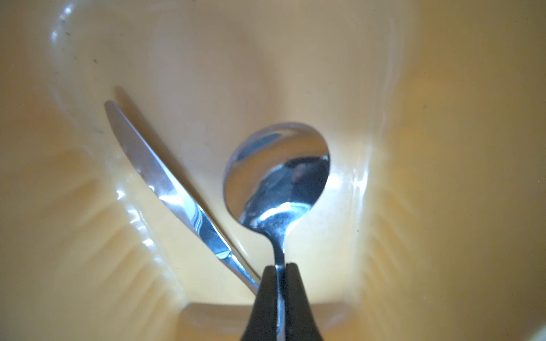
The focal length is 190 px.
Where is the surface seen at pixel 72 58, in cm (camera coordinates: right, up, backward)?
(-8.2, 4.1, -7.7)

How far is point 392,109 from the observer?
79mm

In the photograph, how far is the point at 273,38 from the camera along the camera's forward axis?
0.235 ft

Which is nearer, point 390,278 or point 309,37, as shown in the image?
point 309,37

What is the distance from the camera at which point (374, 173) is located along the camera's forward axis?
0.09 metres

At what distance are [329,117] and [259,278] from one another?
113 millimetres

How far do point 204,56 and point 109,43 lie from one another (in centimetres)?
3.7

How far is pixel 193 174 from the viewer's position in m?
0.10

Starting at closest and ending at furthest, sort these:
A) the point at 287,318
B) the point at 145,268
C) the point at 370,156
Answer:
the point at 287,318
the point at 370,156
the point at 145,268

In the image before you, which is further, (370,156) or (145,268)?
(145,268)

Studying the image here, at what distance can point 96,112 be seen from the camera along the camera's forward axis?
0.09 m

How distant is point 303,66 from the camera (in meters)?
0.07

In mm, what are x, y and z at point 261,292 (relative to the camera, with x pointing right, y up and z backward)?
(-6, -45, -74)

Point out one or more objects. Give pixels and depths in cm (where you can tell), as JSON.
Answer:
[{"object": "knife", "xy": [165, 182], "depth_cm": 9.8}, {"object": "yellow tub", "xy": [443, 148]}, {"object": "spoon", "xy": [277, 177]}]

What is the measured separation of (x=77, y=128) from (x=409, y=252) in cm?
15.3

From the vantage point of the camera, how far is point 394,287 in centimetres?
9.5

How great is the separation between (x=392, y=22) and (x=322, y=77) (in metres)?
0.03

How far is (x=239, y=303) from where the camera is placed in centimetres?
15.2
